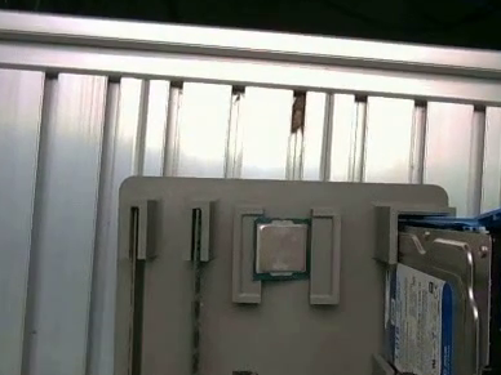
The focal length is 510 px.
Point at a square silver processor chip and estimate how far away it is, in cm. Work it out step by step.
Position in the image: (280, 239)
Edges: (280, 276), (282, 221)
Span in pixels = sqrt((282 - 280)**2 + (276 - 221)**2) = 55 px
Real span ~ 3.4 cm
Distance = focal length * real span / span in pixels = 510 * 3.4 / 55 = 31.5 cm
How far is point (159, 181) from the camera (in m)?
0.320
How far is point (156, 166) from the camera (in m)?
0.326
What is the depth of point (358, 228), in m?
0.322
